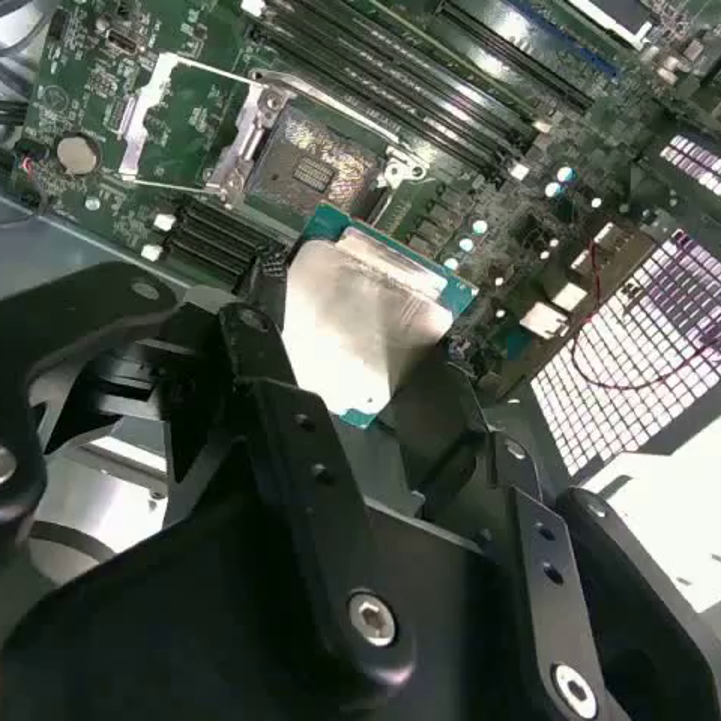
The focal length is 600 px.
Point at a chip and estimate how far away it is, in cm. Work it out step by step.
Position in the image: (361, 323)
Edge pixels: (286, 276), (416, 358)
Size in the image = √((416 - 286)² + (358 - 276)²) = 154 px
True size ≈ 3.9 cm
Depth = focal length × true size / size in the image = 600 × 3.9 / 154 = 15.2 cm
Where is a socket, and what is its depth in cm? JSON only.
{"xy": [299, 159], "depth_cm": 30.9}
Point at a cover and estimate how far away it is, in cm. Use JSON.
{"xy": [182, 122], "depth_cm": 30.2}
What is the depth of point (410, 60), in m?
0.28
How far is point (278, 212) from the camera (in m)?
0.33
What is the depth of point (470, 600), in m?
0.08
